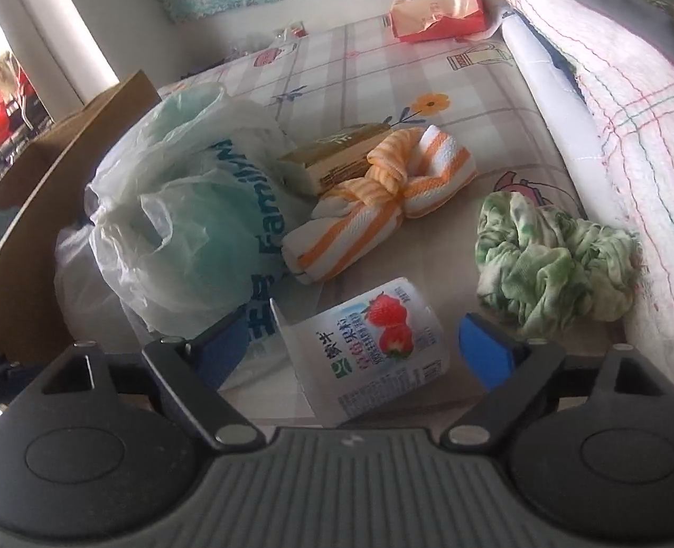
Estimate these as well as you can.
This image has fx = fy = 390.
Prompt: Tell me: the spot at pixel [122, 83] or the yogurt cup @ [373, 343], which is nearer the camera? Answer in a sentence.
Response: In this photo, of the spot at pixel [122, 83] and the yogurt cup @ [373, 343], the one closer to the camera is the yogurt cup @ [373, 343].

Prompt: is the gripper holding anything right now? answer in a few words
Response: no, nothing in its grip

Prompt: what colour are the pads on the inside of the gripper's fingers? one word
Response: blue

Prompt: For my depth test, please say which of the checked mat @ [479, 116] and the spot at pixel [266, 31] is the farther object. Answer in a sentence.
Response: Comparing how far the checked mat @ [479, 116] and the spot at pixel [266, 31] are from the camera, the farther is the spot at pixel [266, 31].

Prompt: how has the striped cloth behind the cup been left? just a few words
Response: tied in a knot

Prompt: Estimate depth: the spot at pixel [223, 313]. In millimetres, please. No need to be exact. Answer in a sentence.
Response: The range from the camera to the spot at pixel [223, 313] is 217 mm.

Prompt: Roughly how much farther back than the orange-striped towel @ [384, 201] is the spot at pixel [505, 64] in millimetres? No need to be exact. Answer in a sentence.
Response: The range offset of the spot at pixel [505, 64] beyond the orange-striped towel @ [384, 201] is 98 mm.

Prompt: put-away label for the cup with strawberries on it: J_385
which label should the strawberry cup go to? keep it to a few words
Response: J_385

